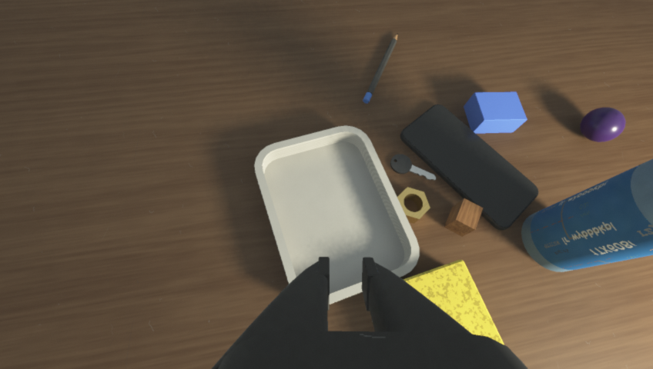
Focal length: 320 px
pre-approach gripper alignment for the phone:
Right by 0.158 m / up by 0.033 m
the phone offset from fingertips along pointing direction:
0.221 m
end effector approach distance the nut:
0.192 m
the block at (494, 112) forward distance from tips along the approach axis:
0.239 m
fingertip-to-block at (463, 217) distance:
0.210 m
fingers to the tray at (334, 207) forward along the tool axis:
0.184 m
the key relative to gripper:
Right by 0.084 m / up by 0.032 m / forward by 0.219 m
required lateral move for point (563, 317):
Right
